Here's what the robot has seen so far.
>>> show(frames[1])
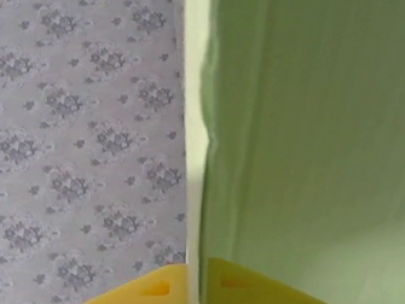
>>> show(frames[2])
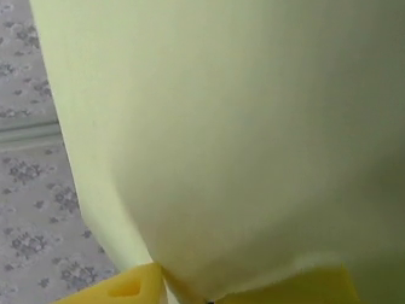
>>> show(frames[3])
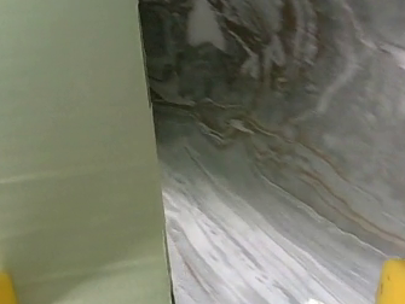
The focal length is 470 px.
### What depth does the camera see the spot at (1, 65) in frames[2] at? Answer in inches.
~24.6 in

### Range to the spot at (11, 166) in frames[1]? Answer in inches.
~24.7 in

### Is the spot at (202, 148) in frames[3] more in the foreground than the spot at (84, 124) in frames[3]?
no

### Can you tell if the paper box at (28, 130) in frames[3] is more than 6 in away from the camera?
no

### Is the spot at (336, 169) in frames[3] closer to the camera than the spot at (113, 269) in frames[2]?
yes

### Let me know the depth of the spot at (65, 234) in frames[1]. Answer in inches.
~25.0 in

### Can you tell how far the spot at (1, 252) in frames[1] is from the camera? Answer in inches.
~24.4 in

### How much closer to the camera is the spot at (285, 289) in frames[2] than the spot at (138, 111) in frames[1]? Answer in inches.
23.0 in

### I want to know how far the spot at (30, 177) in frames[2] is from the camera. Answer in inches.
~28.5 in

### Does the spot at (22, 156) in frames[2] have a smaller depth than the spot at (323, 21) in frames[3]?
no

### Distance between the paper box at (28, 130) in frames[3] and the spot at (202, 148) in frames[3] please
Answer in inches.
~4.1 in

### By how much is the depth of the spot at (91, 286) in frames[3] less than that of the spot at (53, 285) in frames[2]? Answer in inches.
21.9 in

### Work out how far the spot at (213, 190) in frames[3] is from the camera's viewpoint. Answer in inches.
~7.3 in

